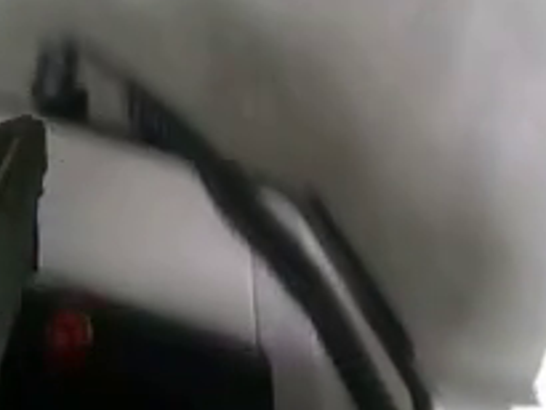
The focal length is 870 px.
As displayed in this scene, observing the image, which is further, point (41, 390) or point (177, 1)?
point (177, 1)

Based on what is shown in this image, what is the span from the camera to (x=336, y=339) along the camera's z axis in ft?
1.663

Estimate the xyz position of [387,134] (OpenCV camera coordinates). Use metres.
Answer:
(0.096, -0.060, 0.721)

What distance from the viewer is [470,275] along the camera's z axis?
0.722 meters

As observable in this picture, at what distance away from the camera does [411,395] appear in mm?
531

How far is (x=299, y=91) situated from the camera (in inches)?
28.89

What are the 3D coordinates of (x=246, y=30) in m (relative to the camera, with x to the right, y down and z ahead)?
(-0.022, -0.149, 0.738)

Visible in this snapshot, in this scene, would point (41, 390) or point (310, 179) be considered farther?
point (310, 179)

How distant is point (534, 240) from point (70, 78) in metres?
0.390

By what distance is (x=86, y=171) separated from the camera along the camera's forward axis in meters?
0.523

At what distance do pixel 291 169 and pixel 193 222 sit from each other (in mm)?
236

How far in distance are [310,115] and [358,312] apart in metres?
0.258

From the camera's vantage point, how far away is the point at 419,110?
714 mm

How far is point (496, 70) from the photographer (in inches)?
27.46

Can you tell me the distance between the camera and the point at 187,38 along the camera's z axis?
75.0 cm

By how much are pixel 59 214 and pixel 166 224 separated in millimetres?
67

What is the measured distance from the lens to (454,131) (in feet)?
2.333

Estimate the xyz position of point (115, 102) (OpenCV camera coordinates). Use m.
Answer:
(-0.097, -0.065, 0.547)

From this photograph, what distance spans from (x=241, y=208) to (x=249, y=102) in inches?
10.17

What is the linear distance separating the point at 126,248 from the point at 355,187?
0.260 m

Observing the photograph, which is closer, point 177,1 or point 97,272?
point 97,272
